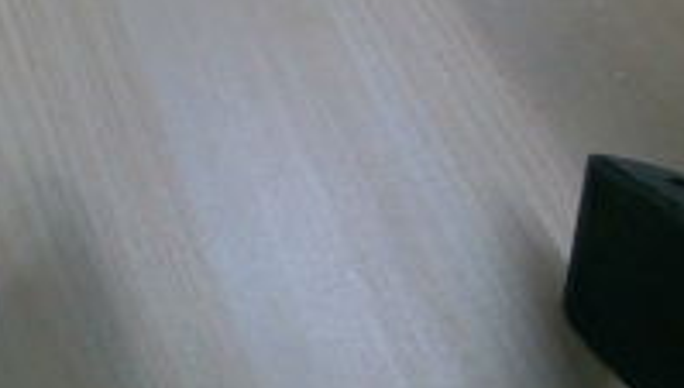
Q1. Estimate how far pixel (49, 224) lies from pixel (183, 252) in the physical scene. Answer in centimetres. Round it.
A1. 2 centimetres

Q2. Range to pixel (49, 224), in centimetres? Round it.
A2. 10 centimetres

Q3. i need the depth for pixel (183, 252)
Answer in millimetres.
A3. 105 millimetres

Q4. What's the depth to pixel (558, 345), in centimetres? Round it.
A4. 11 centimetres

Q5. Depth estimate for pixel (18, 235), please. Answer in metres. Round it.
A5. 0.10 metres

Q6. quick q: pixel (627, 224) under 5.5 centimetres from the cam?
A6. no

